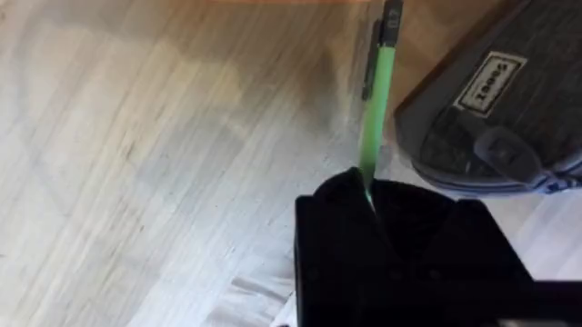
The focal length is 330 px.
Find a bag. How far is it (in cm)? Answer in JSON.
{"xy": [489, 123], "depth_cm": 16.9}
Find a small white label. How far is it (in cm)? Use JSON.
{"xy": [502, 64], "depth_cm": 17.8}
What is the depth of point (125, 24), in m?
0.179
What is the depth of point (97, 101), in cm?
18.6
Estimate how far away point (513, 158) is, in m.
0.152
